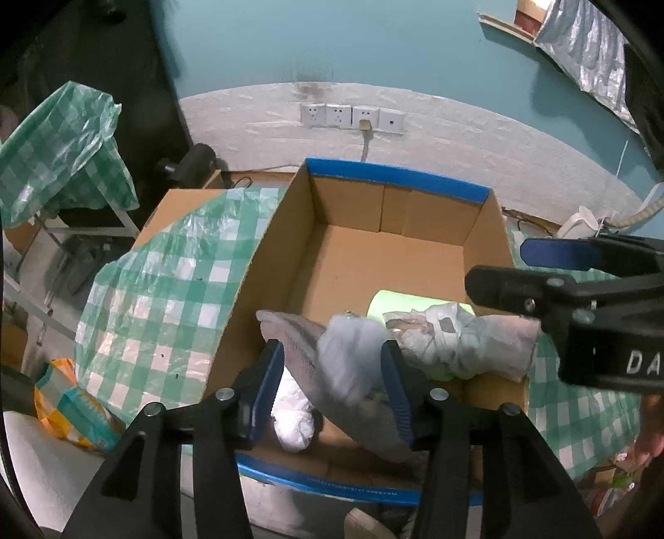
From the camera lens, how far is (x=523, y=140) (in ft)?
1.888

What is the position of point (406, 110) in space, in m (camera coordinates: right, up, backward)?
(0.235, 0.525, -0.637)

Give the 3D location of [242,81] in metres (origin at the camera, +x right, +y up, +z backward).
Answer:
(-0.292, 0.657, -0.615)

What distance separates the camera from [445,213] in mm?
286

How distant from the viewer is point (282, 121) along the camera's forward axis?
74.8 centimetres

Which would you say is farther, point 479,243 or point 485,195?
point 479,243

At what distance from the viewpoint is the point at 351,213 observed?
0.332m

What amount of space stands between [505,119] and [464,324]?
0.800 metres

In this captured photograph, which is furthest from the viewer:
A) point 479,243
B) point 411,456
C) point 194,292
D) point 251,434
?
point 194,292

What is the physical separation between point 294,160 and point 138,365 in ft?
2.836

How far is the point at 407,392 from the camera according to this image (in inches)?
3.06

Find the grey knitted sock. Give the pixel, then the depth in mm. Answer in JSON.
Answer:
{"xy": [296, 340], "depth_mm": 178}

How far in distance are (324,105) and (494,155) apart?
0.602 m

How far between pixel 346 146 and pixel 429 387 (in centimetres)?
88.3

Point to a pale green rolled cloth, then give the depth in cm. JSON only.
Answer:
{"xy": [398, 300], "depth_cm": 23.2}

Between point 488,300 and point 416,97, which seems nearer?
point 488,300

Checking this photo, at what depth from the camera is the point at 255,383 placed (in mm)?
82

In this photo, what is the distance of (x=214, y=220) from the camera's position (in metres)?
0.365

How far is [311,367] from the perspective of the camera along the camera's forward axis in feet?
0.563
